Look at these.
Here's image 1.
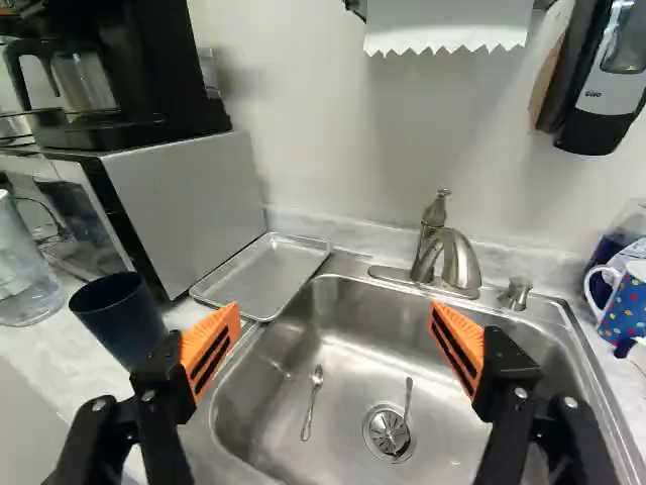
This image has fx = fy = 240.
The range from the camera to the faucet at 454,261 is 0.340 meters.
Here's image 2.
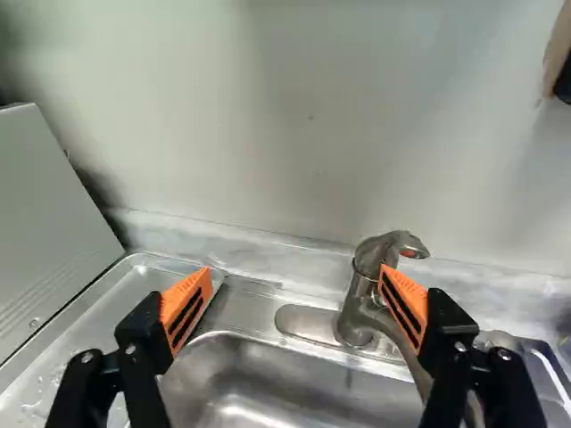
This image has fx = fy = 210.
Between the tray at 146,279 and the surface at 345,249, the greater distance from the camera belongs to the tray at 146,279.
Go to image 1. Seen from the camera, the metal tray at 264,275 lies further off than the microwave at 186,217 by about 0.124 meters.
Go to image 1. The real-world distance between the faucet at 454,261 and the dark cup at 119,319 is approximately 0.471 meters.
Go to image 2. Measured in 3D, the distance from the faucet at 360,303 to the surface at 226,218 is 0.291 meters.
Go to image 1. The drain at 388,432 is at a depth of 0.518 meters.
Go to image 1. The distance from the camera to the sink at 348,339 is 0.674 meters.
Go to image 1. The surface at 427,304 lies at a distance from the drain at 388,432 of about 0.291 meters.
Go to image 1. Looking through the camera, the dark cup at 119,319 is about 0.321 meters away.
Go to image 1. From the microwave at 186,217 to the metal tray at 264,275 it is 0.223 meters.
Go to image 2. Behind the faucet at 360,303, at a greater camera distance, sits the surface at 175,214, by 0.185 meters.
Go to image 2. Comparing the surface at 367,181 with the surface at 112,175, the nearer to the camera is the surface at 367,181.
